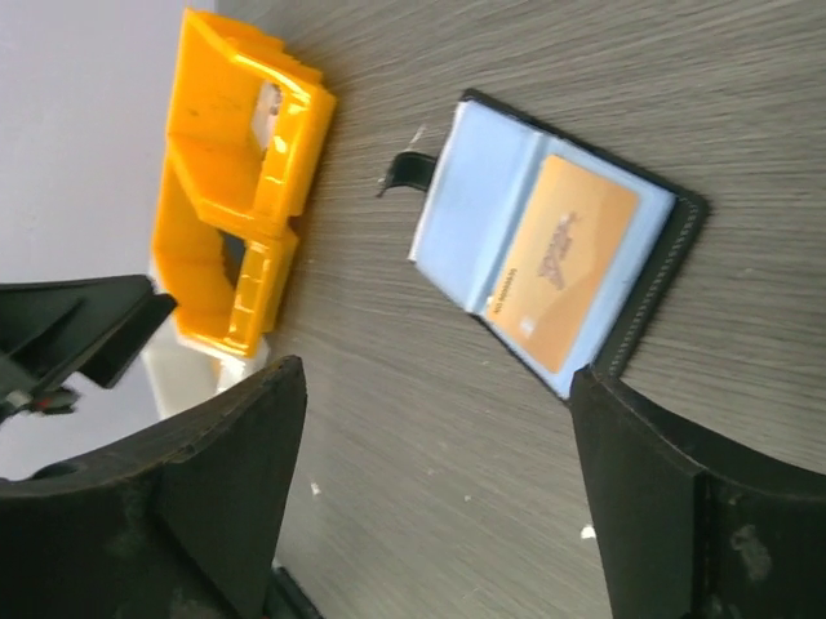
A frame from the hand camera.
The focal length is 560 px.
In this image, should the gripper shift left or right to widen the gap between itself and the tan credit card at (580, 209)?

left

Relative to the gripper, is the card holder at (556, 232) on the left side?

No

